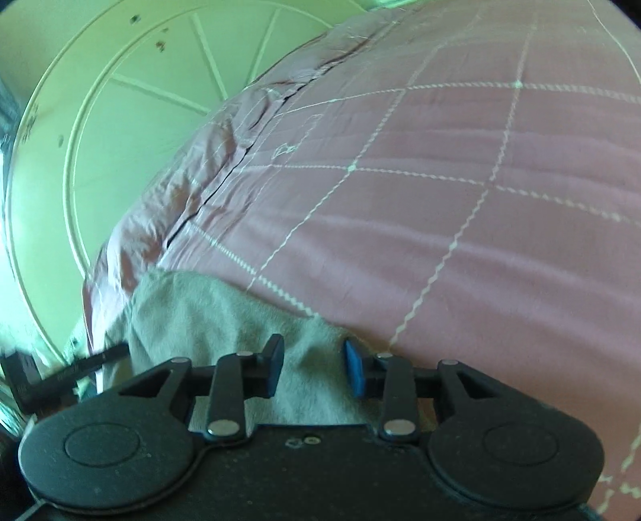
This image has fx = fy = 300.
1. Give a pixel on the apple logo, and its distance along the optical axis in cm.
Apple logo not found.
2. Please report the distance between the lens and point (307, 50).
77.5 cm.
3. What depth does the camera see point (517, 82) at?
22.1 cm.
